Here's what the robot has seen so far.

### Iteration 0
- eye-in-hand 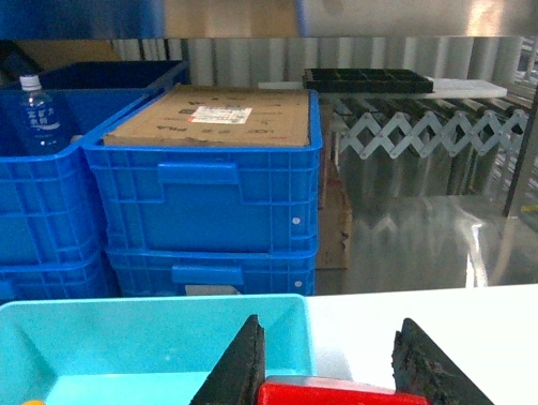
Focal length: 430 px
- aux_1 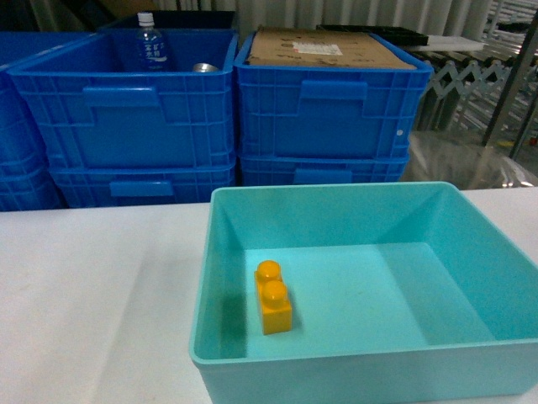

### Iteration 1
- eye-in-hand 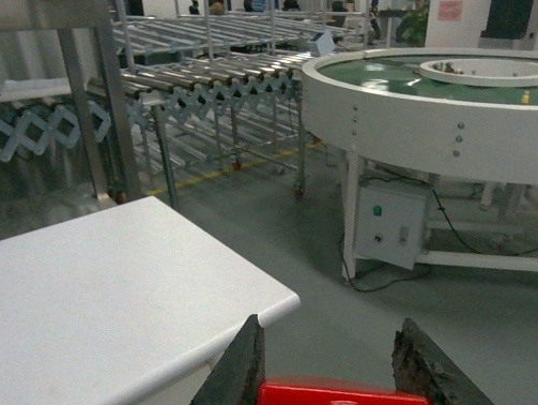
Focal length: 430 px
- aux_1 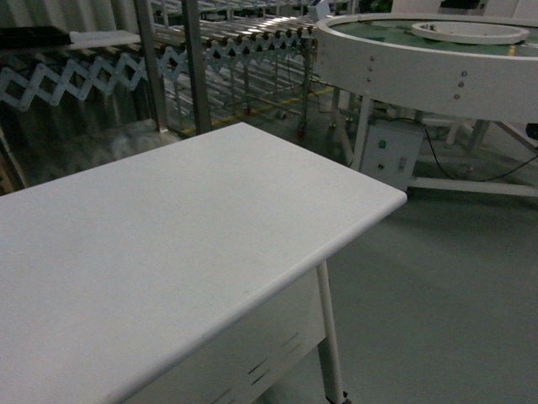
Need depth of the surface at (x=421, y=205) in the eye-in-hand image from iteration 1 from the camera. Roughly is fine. Close to 1.56 m.
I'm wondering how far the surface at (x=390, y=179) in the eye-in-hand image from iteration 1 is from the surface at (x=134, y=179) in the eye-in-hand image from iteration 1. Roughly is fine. I get 0.97 m.
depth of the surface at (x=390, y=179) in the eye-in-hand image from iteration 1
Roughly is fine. Looks like 1.69 m.
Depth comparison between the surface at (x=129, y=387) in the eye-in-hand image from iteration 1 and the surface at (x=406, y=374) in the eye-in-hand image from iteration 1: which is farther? My answer is the surface at (x=129, y=387) in the eye-in-hand image from iteration 1.
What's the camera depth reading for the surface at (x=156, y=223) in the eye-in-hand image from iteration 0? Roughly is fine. Roughly 0.62 m from the viewpoint.
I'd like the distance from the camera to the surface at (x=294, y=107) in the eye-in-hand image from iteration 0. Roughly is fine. The depth is 0.81 m.
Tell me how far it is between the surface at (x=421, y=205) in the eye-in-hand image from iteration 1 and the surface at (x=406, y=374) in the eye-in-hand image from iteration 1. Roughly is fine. Approximately 1.57 m.
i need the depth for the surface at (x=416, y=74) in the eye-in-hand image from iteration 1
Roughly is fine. It's about 2.06 m away.
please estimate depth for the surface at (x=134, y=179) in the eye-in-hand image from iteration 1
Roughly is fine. It's roughly 1.27 m from the lens.
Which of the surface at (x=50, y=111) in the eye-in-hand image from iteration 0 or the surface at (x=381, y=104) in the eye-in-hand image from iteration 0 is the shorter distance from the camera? The surface at (x=50, y=111) in the eye-in-hand image from iteration 0 sits closer.
